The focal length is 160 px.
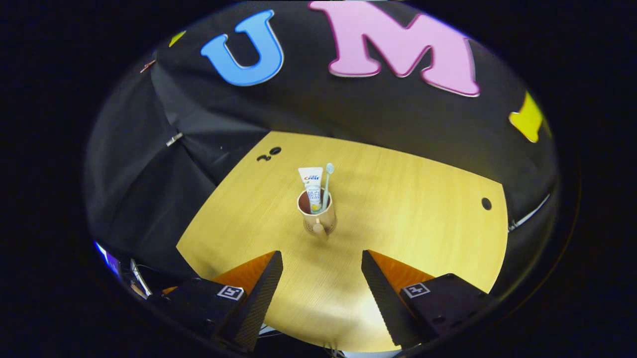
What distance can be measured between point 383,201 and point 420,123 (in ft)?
0.918

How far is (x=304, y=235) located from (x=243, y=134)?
2.137 ft

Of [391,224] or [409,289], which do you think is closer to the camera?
[409,289]

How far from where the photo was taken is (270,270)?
107 mm

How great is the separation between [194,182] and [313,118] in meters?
0.796

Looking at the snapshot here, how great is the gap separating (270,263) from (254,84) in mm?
540

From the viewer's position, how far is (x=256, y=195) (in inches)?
20.61

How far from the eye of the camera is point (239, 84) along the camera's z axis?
38.5cm

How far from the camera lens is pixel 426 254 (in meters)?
0.296

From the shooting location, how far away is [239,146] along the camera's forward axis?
0.775m

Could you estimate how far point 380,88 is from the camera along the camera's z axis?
307 millimetres

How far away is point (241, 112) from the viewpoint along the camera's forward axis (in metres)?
0.586

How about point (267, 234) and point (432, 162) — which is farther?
point (432, 162)

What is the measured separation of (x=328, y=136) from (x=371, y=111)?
10.56 inches

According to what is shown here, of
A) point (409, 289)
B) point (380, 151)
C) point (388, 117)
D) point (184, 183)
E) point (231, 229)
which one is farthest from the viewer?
point (184, 183)

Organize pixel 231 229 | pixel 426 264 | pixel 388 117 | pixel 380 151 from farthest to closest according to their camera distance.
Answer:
pixel 380 151 > pixel 231 229 > pixel 388 117 > pixel 426 264

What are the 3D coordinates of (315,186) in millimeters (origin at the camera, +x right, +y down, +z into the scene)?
(-8, 7, 319)

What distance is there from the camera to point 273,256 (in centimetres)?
13.2

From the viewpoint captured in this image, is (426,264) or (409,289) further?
(426,264)

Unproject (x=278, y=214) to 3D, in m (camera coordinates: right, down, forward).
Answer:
(-0.120, 0.105, 0.459)

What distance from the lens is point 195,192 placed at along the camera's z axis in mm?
775

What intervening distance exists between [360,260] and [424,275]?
0.288m

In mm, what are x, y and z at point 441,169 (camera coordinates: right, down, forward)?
(431, -55, 444)
